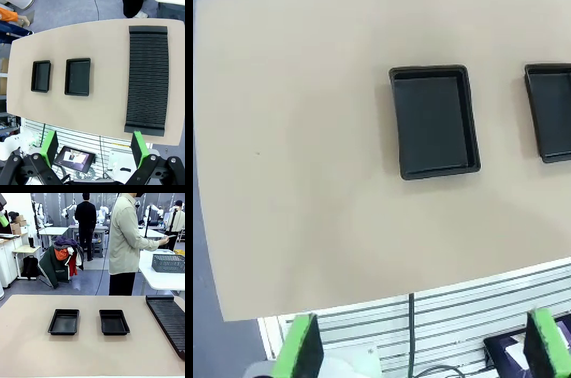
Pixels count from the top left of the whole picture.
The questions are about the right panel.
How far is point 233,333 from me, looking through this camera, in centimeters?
That's 146.1 centimeters.
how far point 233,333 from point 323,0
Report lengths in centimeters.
The distance is about 134.5 centimeters.
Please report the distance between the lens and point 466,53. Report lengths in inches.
Roughly 26.6 inches.
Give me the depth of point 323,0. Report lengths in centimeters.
64.6 centimeters, roughly.
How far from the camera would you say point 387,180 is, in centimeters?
The depth is 65.5 centimeters.
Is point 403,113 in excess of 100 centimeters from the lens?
no
